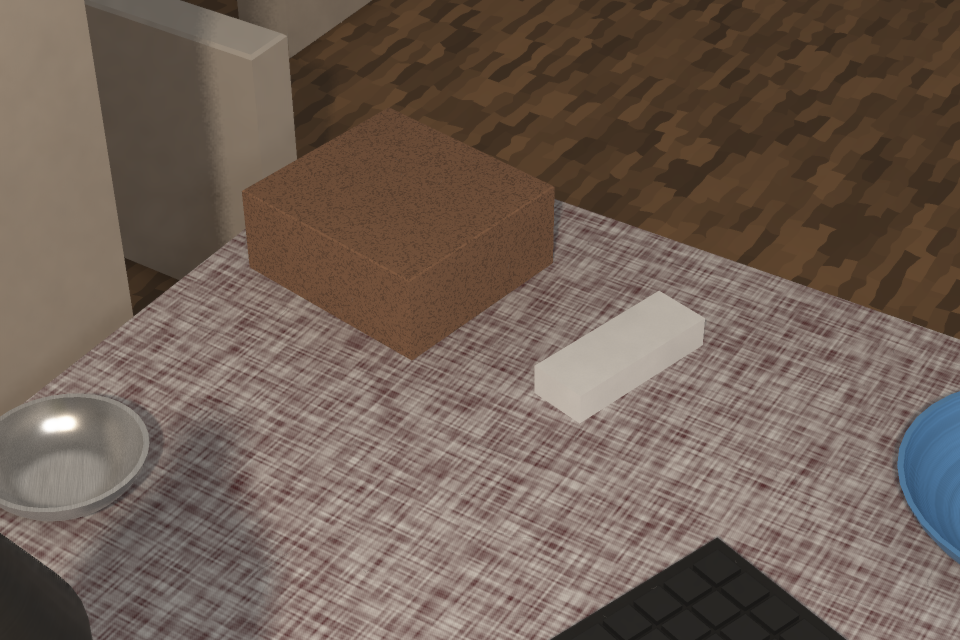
Prompt: Distance from the block at pixel (618, 356) to point (774, 391)?
Response: 8.8 centimeters

Prompt: Quick check: how far is the box at pixel (399, 230) from the bowl at pixel (68, 455)?
Response: 21.8 centimeters

Prompt: the camera and the bowl at pixel (68, 455) more than 200 centimeters apart? (Y/N)
Response: N

Prompt: Point (697, 327) and point (664, 427): distance?
Response: 7.1 centimeters

